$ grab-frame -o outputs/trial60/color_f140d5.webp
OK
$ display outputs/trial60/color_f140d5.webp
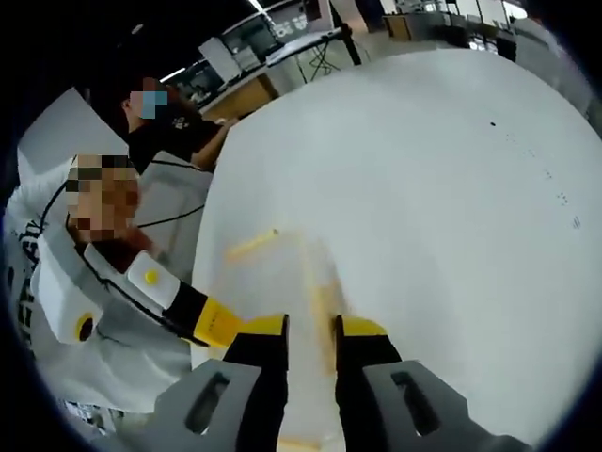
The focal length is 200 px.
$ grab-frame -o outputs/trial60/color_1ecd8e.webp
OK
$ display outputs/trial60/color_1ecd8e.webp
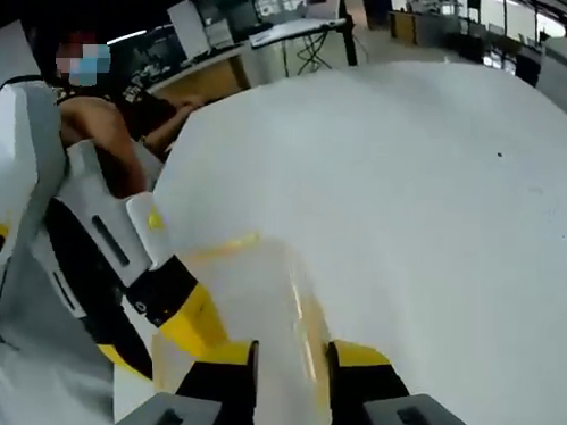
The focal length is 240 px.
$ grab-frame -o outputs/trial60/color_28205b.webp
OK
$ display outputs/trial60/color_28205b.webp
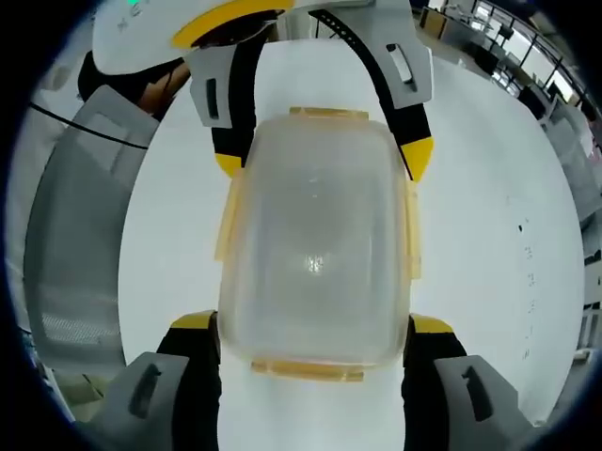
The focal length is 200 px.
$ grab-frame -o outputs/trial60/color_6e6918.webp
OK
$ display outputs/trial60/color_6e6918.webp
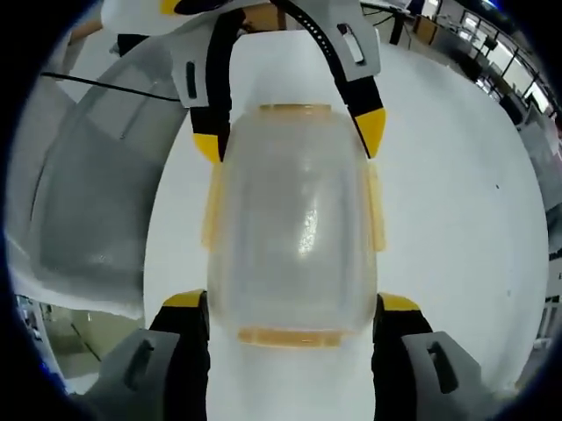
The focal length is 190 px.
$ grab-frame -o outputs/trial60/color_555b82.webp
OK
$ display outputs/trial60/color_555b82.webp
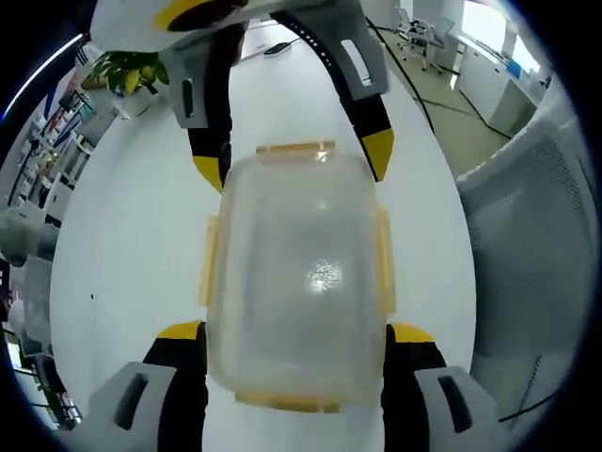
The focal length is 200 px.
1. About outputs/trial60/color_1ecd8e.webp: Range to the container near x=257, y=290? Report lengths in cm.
~22.2 cm
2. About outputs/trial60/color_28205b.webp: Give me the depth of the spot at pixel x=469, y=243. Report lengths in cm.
~17.0 cm
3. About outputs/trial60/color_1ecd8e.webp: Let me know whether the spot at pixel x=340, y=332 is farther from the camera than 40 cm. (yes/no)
no
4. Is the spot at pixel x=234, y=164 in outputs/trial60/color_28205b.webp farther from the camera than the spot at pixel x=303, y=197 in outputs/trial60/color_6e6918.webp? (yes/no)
no
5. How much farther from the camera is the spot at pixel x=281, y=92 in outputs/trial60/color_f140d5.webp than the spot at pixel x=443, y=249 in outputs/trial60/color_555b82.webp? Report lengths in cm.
150.3 cm
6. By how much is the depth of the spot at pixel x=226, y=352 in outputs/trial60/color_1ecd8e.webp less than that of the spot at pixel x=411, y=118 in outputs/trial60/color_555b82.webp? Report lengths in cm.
15.2 cm
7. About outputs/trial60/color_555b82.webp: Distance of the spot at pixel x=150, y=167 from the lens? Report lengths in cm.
~29.1 cm
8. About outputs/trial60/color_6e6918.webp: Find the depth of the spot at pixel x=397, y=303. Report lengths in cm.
~8.3 cm
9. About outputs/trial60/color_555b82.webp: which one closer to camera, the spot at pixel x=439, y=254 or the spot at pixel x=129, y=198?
the spot at pixel x=439, y=254
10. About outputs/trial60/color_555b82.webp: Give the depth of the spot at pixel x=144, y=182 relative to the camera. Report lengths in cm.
~27.7 cm
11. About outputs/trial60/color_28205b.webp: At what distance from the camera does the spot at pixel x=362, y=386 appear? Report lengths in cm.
~13.7 cm
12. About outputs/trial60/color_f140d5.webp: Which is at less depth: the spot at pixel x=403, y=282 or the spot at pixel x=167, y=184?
the spot at pixel x=403, y=282
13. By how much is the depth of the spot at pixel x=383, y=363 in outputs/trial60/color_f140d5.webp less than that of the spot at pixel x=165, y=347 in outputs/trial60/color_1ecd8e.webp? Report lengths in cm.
13.9 cm
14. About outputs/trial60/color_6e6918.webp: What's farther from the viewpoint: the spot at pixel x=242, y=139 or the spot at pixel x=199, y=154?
the spot at pixel x=199, y=154
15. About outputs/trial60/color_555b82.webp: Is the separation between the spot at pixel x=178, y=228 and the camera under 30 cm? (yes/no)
yes
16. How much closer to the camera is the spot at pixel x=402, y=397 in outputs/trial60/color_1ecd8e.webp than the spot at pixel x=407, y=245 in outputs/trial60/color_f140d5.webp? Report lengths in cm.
13.4 cm
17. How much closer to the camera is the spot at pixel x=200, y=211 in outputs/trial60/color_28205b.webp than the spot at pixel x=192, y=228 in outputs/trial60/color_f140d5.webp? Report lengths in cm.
21.8 cm
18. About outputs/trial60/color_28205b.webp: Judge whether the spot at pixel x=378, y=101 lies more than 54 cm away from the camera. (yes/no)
no
